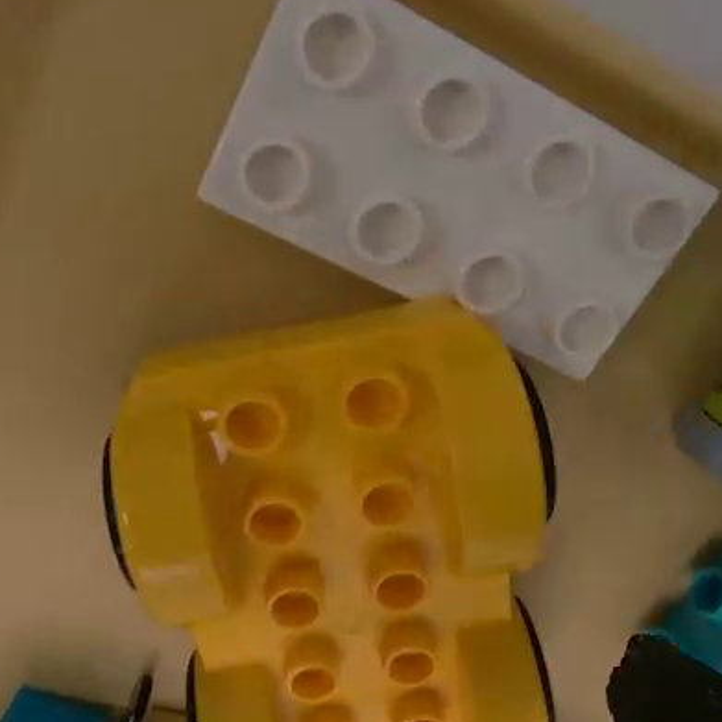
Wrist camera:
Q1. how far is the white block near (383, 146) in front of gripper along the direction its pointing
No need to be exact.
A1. 3 centimetres

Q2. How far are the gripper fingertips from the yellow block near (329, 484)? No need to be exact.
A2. 3 centimetres

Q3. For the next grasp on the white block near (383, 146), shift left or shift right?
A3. Right

